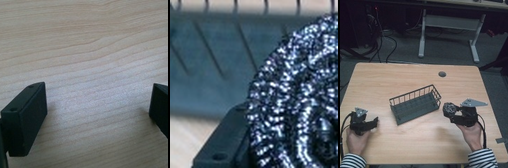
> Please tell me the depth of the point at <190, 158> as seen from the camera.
26.7 cm
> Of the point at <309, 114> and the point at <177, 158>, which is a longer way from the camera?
The point at <177, 158>
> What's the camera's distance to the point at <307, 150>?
7.5 cm
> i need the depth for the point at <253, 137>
8.4 cm
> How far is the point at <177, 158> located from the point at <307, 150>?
21.0 cm
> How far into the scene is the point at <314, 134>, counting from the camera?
7.5 cm
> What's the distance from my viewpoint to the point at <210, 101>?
27.9 cm
